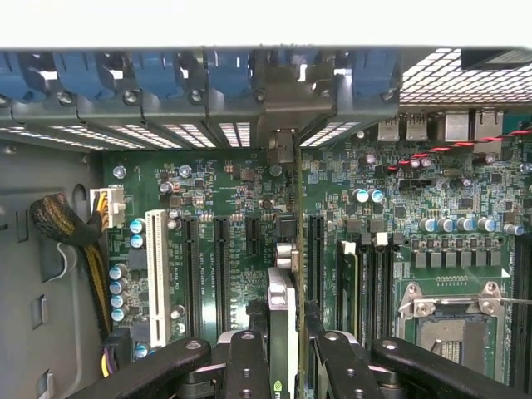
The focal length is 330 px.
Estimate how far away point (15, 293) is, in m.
0.140
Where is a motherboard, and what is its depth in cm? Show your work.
Location: (409, 243)
Endpoints: (108, 241), (514, 261)
Size in the image = √((514 − 108)² + (261 − 241)²) = 406 px
Physical size ≈ 27.5 cm
Distance = focal length × physical size ÷ size in the image = 330 × 27.5 ÷ 406 = 22.4 cm
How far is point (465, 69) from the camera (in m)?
0.090
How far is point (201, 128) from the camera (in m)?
0.127
